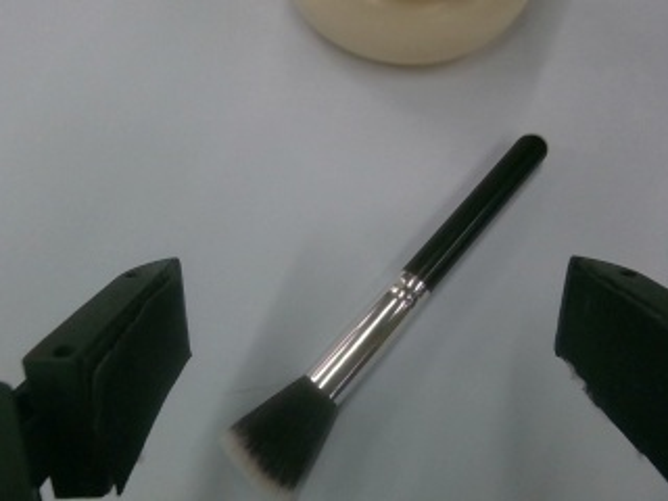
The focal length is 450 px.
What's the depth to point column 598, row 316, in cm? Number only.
8.5
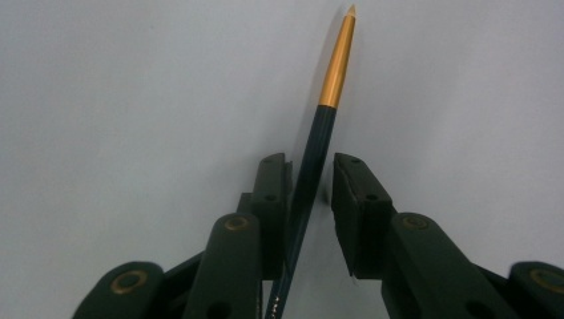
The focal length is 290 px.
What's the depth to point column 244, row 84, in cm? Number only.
11.1
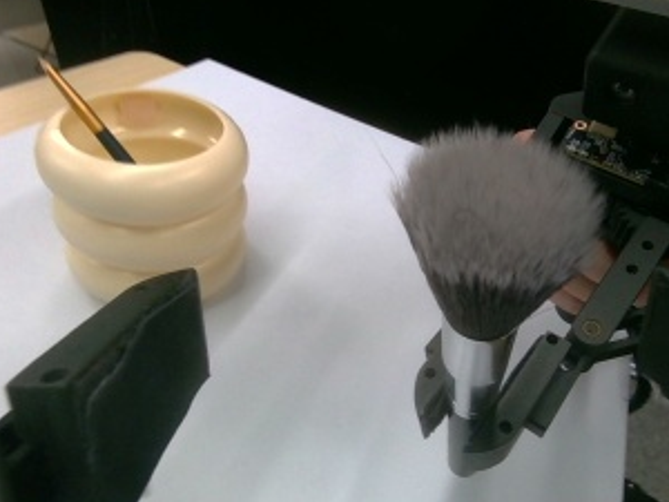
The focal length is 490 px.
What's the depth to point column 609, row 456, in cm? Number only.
26.0
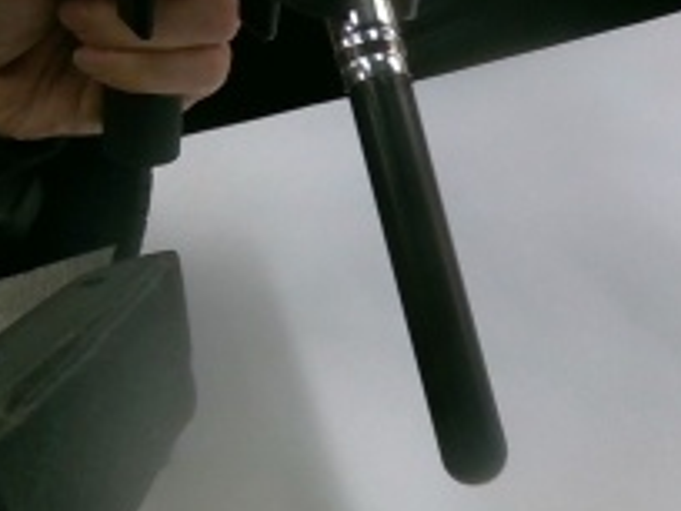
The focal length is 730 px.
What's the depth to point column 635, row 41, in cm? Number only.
53.8
